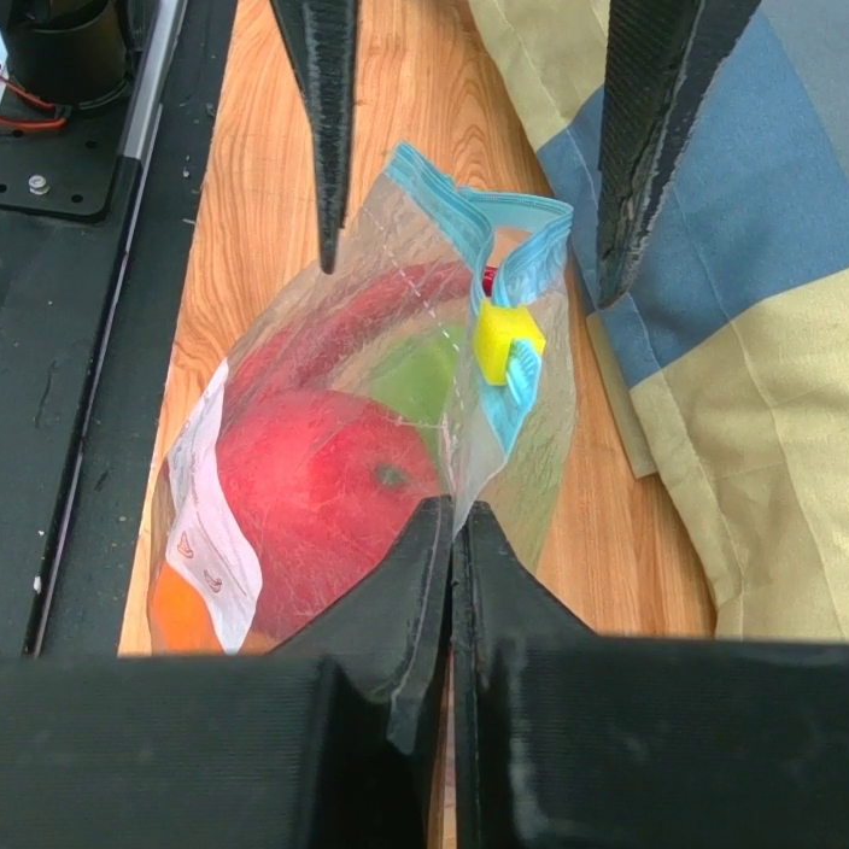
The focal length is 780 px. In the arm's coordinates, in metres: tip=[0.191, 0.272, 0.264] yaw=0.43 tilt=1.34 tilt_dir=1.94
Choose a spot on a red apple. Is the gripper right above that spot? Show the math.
Red apple: at (328, 474)
Spot straight below the gripper: (325, 691)
Offset right in the image ~ -0.020 m
Offset up in the image ~ 0.026 m
Image right, in the arm's axes = (cos(yaw), sin(yaw)) = (cos(0.43), sin(0.43)) = (0.909, 0.417)
Image up, in the arm's axes = (-sin(yaw), cos(yaw)) = (-0.417, 0.909)
Move = offset right * image right + offset up * image up = -0.020 * (0.909, 0.417) + 0.026 * (-0.417, 0.909) = (-0.029, 0.015) m
Goal = tip + move = (0.191, 0.272) + (-0.029, 0.015) = (0.162, 0.287) m
Length of the move = sqrt((-0.029)**2 + 0.015**2) = 0.033 m
Lined up (within 0.02 m)? 0.033 >= 0.02, so no
